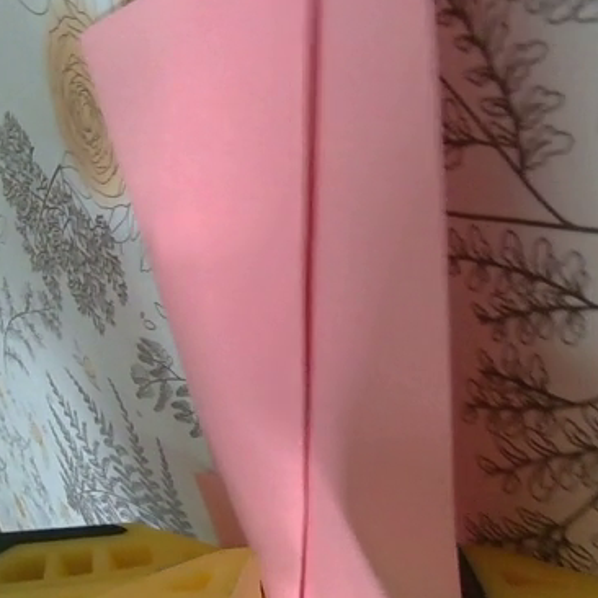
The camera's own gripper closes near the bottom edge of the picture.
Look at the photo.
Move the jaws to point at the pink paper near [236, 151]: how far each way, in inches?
left: 0.7 inches and up: 2.2 inches
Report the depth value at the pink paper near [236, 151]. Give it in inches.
about 3.8 inches
